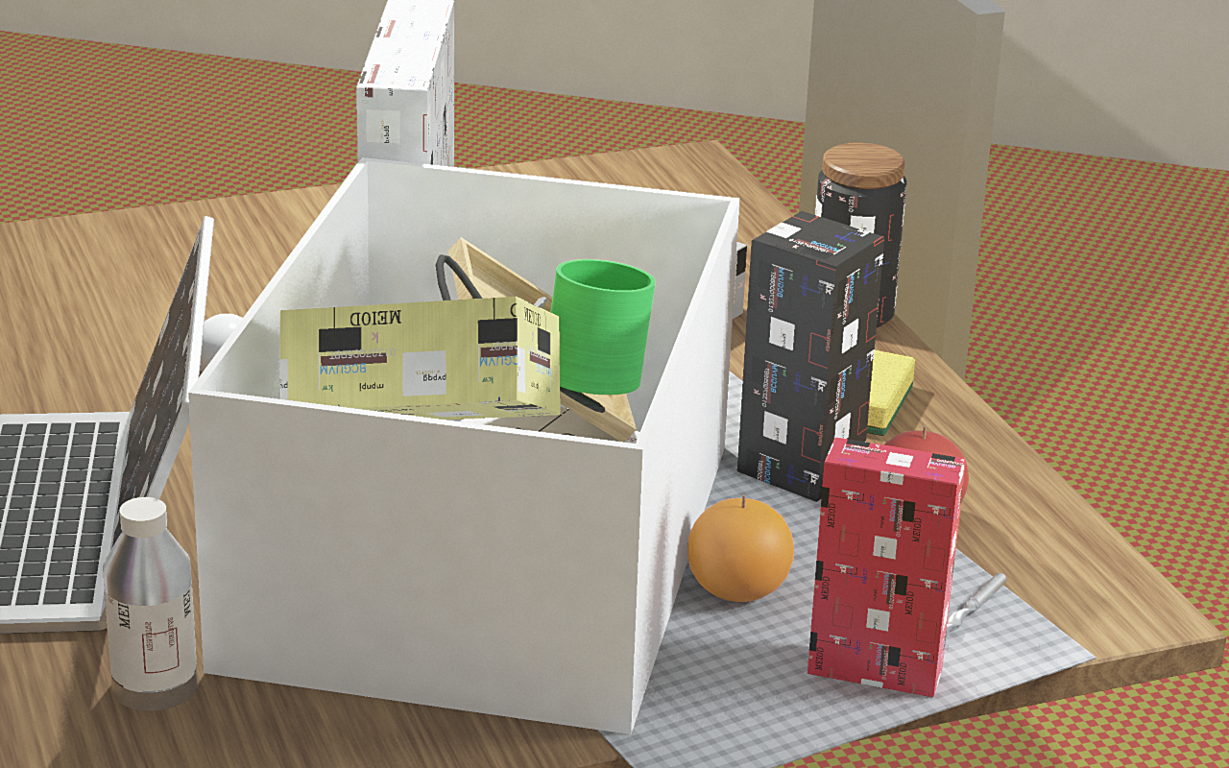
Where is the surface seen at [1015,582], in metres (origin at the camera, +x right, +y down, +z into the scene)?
(0.298, 0.147, 1.868)

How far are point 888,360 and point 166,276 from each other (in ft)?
2.17

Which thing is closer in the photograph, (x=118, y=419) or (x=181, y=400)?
(x=181, y=400)

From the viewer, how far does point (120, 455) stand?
1.97 m

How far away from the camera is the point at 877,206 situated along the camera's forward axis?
2.16m

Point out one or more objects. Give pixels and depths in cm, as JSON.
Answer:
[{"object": "mug", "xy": [602, 324], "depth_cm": 174.2}]

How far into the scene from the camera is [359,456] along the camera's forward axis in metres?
1.62

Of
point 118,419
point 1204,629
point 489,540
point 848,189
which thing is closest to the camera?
point 489,540

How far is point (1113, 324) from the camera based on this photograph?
4031 millimetres

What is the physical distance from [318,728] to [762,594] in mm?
341

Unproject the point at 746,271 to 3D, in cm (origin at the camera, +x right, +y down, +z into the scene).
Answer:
(12.2, -10.4, 232.5)

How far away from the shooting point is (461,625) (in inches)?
65.72

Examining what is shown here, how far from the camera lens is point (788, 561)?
1809mm

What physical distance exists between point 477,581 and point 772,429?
385 millimetres

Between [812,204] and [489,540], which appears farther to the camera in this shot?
[812,204]

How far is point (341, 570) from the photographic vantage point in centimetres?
166.8

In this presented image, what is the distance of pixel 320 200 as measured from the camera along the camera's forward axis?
2.44 m

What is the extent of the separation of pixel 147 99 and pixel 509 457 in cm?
330.1
